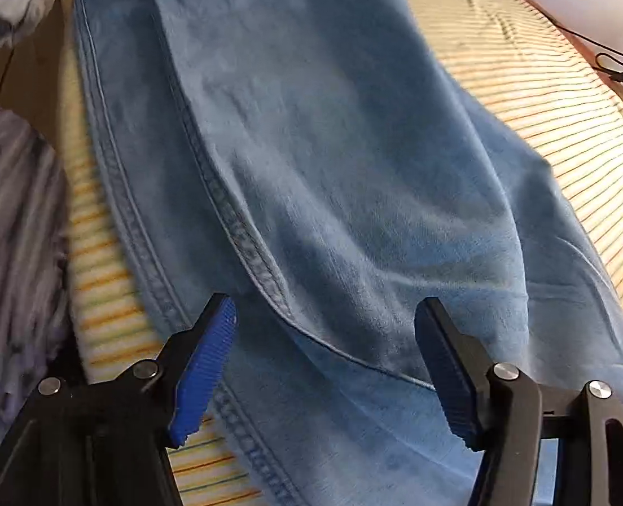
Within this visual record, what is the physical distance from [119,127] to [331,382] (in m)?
0.20

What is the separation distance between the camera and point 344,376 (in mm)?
135

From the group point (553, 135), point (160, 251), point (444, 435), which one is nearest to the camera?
point (444, 435)

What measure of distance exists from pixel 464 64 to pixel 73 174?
0.987 ft

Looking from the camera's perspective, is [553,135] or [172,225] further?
[553,135]

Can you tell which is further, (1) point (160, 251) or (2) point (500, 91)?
(2) point (500, 91)

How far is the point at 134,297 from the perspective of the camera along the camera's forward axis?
0.519 feet

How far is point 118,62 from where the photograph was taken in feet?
0.68

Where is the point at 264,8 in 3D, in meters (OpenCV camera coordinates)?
(-0.040, -0.198, 0.228)

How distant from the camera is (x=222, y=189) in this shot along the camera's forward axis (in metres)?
0.15

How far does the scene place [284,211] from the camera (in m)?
0.16

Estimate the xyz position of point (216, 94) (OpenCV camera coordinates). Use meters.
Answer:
(-0.058, -0.094, 0.186)

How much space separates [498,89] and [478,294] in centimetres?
18.6

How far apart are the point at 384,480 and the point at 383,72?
23.2 cm

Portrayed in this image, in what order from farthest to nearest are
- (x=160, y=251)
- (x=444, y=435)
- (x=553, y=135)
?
(x=553, y=135), (x=160, y=251), (x=444, y=435)

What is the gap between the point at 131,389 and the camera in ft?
0.22

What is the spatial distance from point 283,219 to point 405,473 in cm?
13.4

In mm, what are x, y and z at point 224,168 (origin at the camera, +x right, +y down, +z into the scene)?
(-40, -39, 153)

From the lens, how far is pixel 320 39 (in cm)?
21.7

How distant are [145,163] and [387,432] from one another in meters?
0.19

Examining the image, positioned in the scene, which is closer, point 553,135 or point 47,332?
point 47,332

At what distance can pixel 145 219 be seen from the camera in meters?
0.17

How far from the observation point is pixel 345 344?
0.14 meters
